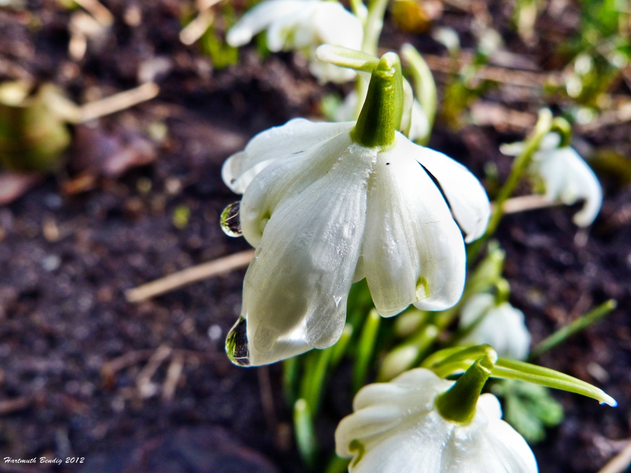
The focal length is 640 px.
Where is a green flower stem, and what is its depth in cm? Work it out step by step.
Location: (513, 179)
Edges: (469, 262), (549, 111)
Span in the image = sqrt((549 - 469)^2 + (262 - 111)^2) = 171 px
Actual span ≈ 2.5 cm
Depth = focal length * actual span / span in the image = 640 * 2.5 / 171 = 9.4 cm
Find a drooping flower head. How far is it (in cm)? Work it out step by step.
Location: (346, 224)
Edges: (227, 340), (429, 149)
Span in the image = sqrt((429 - 227)^2 + (340 - 149)^2) = 278 px
Actual span ≈ 2.5 cm
Depth = focal length * actual span / span in the image = 640 * 2.5 / 278 = 5.8 cm
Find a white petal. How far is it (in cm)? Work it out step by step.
Location: (308, 262)
Edges: (260, 364), (355, 146)
Span in the image = sqrt((355 - 260)^2 + (364 - 146)^2) = 238 px
Actual span ≈ 2.1 cm
Depth = focal length * actual span / span in the image = 640 * 2.1 / 238 = 5.6 cm
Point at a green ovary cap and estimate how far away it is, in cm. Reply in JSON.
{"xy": [381, 105], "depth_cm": 5.5}
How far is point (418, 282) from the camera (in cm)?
5.7
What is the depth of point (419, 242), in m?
0.056
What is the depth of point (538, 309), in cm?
12.8
